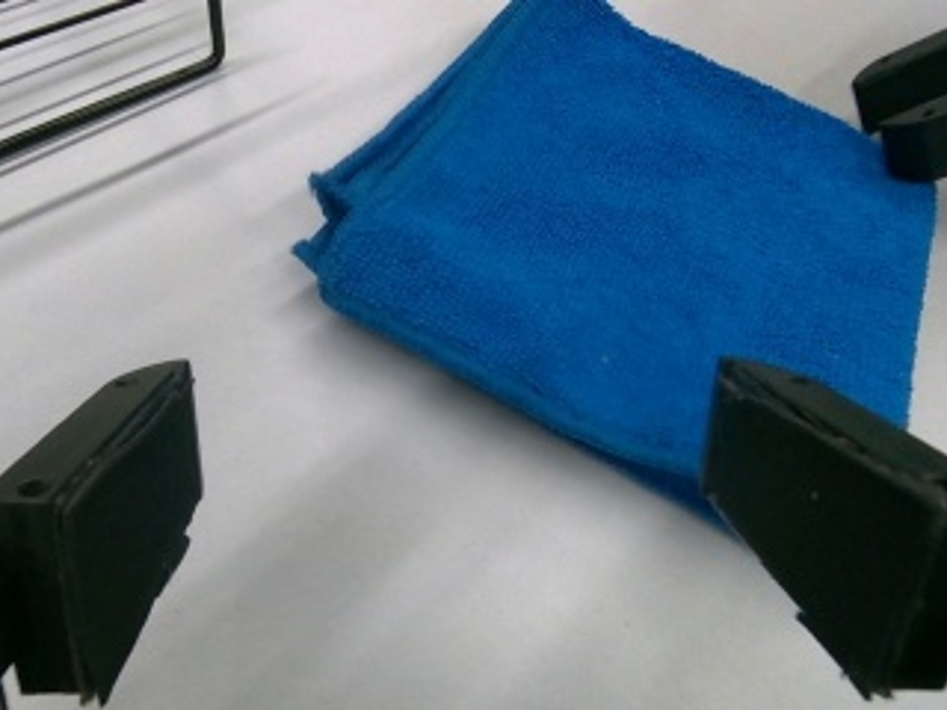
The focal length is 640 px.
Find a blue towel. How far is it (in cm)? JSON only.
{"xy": [614, 220], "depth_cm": 19.3}
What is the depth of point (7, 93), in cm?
20.4
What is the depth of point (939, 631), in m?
0.066
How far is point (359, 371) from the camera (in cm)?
16.5
